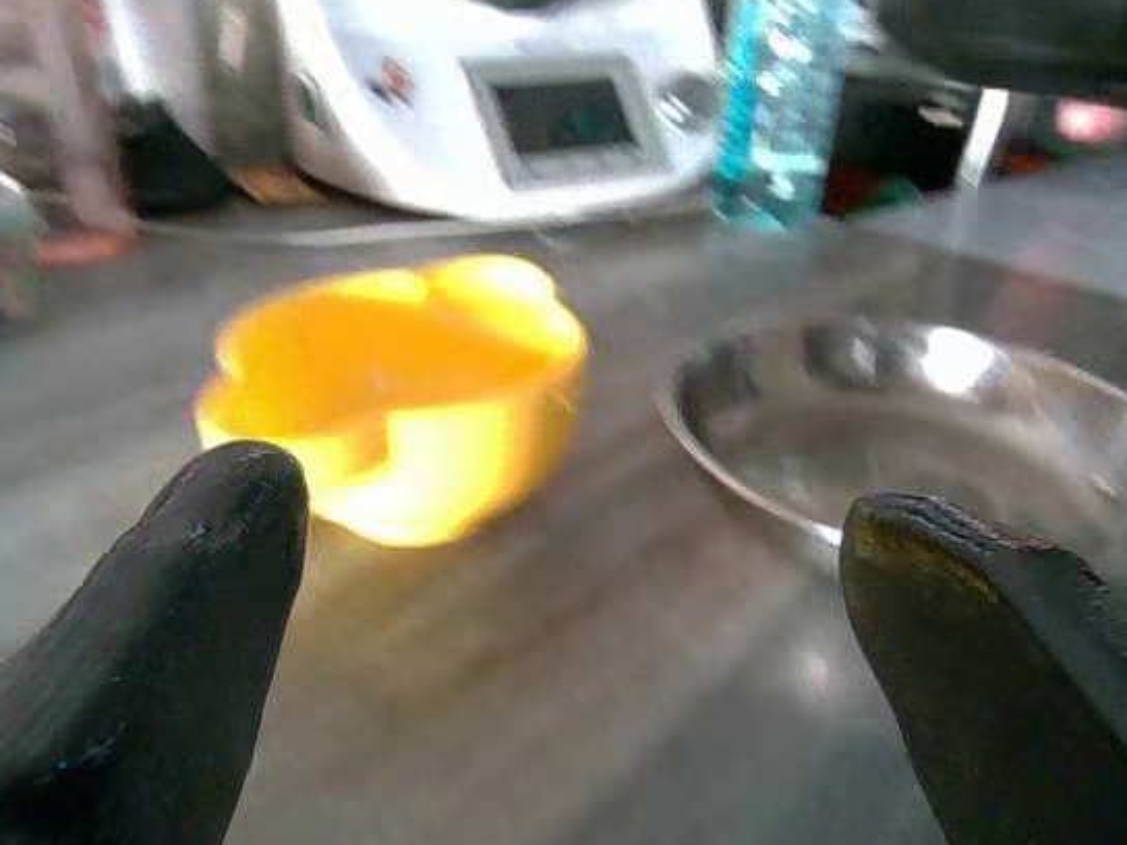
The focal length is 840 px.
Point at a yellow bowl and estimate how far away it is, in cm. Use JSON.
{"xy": [419, 438], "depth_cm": 20.8}
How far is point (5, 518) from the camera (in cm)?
24.5
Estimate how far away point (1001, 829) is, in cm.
7.3
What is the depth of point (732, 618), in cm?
21.0
